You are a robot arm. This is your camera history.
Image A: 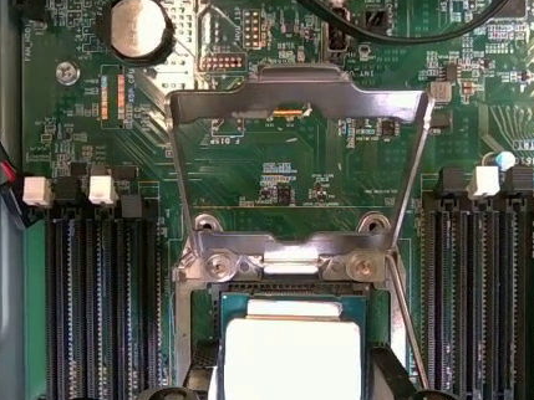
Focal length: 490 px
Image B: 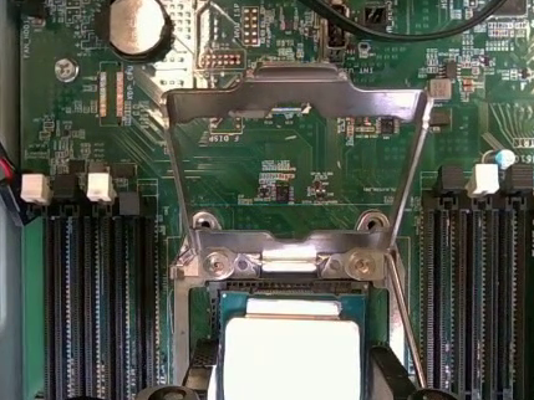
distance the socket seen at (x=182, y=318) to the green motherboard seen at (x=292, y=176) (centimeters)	6
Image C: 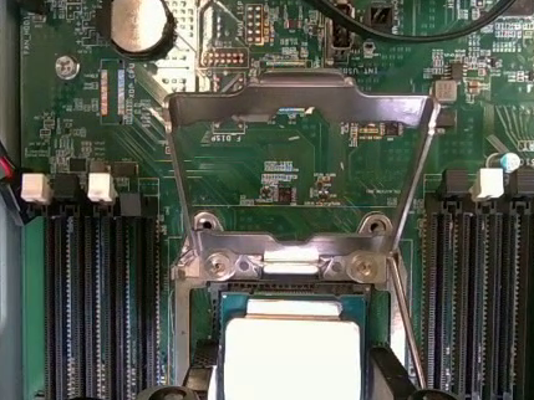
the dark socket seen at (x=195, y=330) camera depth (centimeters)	16
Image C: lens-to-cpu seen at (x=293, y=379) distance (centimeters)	15
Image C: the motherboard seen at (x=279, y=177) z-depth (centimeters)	16
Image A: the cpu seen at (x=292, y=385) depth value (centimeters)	15
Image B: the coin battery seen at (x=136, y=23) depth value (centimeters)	16
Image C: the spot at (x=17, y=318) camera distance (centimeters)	16
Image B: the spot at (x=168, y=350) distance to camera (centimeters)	16
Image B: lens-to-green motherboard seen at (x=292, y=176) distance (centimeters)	16
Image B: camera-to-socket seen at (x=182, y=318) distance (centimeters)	16
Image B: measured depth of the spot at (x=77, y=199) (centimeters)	15
